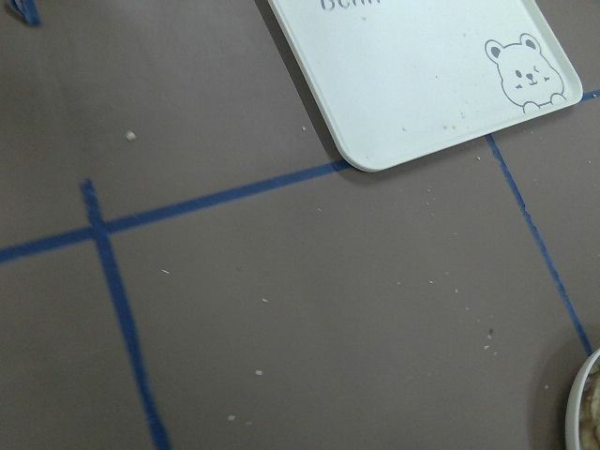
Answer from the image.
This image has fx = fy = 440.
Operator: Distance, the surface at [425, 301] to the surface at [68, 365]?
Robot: 28.3 cm
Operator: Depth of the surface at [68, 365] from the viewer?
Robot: 27.7 cm
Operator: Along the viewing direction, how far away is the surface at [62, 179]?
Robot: 30.7 cm
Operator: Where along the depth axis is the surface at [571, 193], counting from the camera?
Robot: 50.3 cm
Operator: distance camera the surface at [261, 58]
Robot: 39.9 cm
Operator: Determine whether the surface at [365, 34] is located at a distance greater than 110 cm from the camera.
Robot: no
